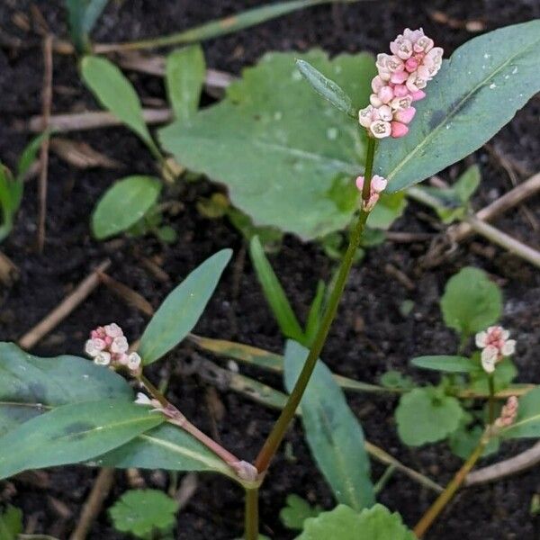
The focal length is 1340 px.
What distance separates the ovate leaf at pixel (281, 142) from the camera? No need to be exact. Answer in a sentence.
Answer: Measured from the camera, the ovate leaf at pixel (281, 142) is 37 centimetres away.
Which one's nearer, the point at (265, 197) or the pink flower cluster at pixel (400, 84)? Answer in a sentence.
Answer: From the camera's viewpoint, the closer of the point at (265, 197) and the pink flower cluster at pixel (400, 84) is the pink flower cluster at pixel (400, 84).
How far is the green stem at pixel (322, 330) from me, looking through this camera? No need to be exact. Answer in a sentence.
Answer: The estimated depth of the green stem at pixel (322, 330) from the camera is 26 centimetres.
